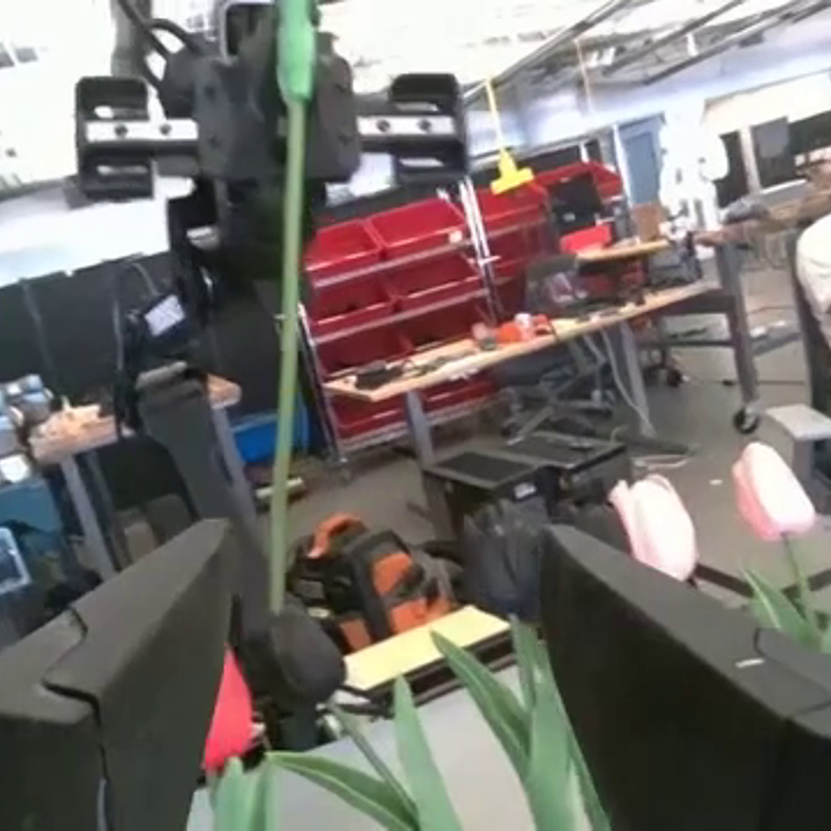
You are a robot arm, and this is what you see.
**Question:** Trimming the image from the bottom edge upward, which of the green stem at (294, 105) or the red-headed artificial tulip at (774, 506) stays visible longer?
**Answer:** The green stem.

**Question:** Would the red-headed artificial tulip at (774, 506) have to move rightward in the image to sit directly above or below the green stem at (294, 105)?
**Answer:** No.

**Question:** If grasping right here misses the red-headed artificial tulip at (774, 506), should the retry be further to the left or right in the camera view?
**Answer:** Right.

